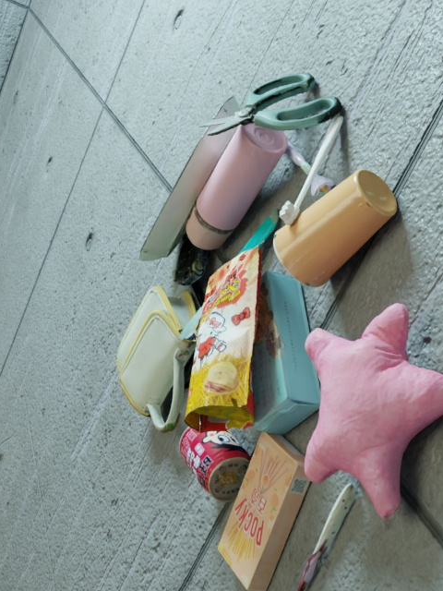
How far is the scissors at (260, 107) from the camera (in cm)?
100.8
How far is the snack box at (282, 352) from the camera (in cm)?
96.2
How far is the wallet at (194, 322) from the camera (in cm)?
120.8
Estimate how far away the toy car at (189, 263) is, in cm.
120.1
